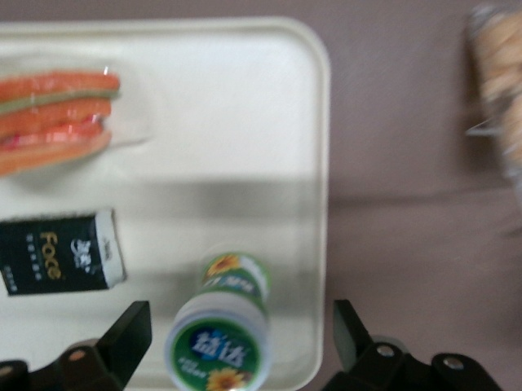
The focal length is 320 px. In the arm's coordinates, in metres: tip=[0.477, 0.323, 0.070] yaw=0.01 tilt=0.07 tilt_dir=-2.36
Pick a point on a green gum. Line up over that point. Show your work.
Green gum: at (221, 326)
Spot straight below the gripper: (244, 303)
Gap right in the picture: about -0.010 m
Gap up in the picture: about -0.004 m
Picture right, in the arm's axes = (cos(yaw), sin(yaw)) = (cos(0.01), sin(0.01)) = (1.000, 0.010)
Picture up, in the arm's axes = (-sin(yaw), cos(yaw)) = (-0.010, 1.000)
Move = gap right * picture right + gap up * picture up = -0.010 * (1.000, 0.010) + (-0.004) * (-0.010, 1.000) = (-0.010, -0.004) m
Target = tip + move = (0.477, 0.323) + (-0.010, -0.004) = (0.467, 0.319) m
Distance to move = sqrt((-0.010)^2 + (-0.004)^2) = 0.011 m
Lined up already (within 0.02 m)? 0.011 < 0.02, so yes
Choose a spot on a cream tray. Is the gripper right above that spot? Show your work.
Cream tray: at (245, 123)
Spot straight below the gripper: (244, 303)
Gap right in the picture: about -0.006 m
Gap up in the picture: about 0.091 m
Picture right, in the arm's axes = (cos(yaw), sin(yaw)) = (cos(0.01), sin(0.01)) = (1.000, 0.010)
Picture up, in the arm's axes = (-sin(yaw), cos(yaw)) = (-0.010, 1.000)
Move = gap right * picture right + gap up * picture up = -0.006 * (1.000, 0.010) + 0.091 * (-0.010, 1.000) = (-0.007, 0.091) m
Target = tip + move = (0.477, 0.323) + (-0.007, 0.091) = (0.470, 0.414) m
Distance to move = sqrt((-0.007)^2 + 0.091^2) = 0.091 m
Lined up (within 0.02 m)? 0.091 >= 0.02, so no
